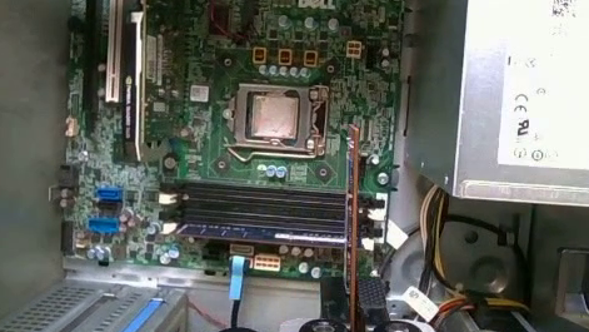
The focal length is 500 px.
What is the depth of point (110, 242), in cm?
37.3
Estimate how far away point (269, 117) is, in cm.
35.7
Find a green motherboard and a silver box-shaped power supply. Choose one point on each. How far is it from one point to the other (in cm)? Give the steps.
Green motherboard: at (263, 62), depth ≈ 35.3 cm
Silver box-shaped power supply: at (535, 65), depth ≈ 21.2 cm
Difference in the image plane ≈ 13.3 cm
Depth difference = 35.3 - 21.2 = 14.1 cm
Straight-line distance = √(difference in the image plane² + depth difference²) = √(13.3² + 14.1²) = 19.4 cm
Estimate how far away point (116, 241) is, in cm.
37.4
